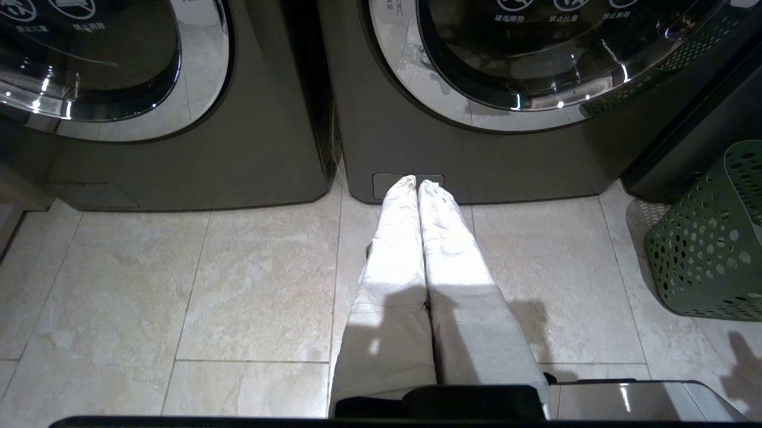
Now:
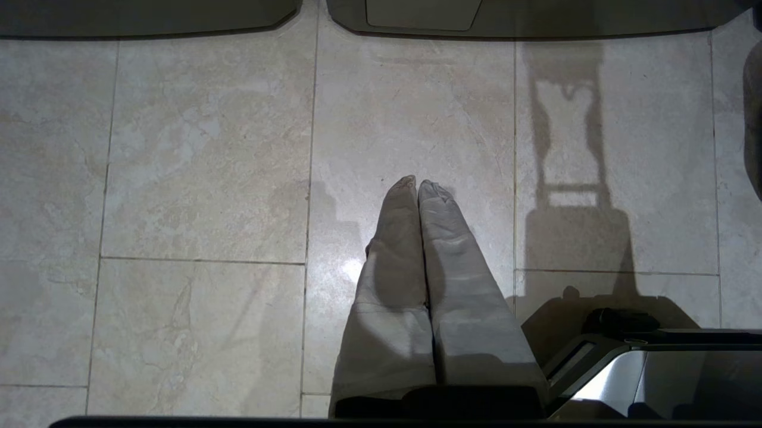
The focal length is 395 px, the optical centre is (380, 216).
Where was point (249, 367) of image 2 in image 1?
out of view
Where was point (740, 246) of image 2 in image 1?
[656, 340]
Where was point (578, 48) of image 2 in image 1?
[514, 208]
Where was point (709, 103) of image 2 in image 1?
[609, 240]
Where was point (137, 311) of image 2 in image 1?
[196, 404]
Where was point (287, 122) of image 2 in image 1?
[319, 260]
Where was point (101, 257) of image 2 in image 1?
[176, 359]
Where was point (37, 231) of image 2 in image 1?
[132, 341]
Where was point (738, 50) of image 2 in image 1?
[619, 207]
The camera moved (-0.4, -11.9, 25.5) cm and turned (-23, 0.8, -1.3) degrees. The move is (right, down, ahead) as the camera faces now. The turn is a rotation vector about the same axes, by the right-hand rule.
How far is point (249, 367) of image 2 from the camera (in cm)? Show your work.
Match in image 1: out of view, so can't triangulate
Estimated depth ≈ 62.2 cm
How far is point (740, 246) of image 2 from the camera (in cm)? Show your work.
Match in image 1: (656, 340)
Lens distortion: small
With the camera's turn undone = (656, 340) rotated by (23, -0.8, 1.3) degrees = (635, 183)
Shift in x = 635 − 740 = -105 px
Pixels from centre = 635 − 380 = 255 px
Depth = (focal length × move right − pixels from centre × move ahead) / shift = (395 × (-0.4) − 255 × 25.5) / (-105) = (-158 − 6502.5) / (-105) = -6660.5 / (-105) = 63.4 cm
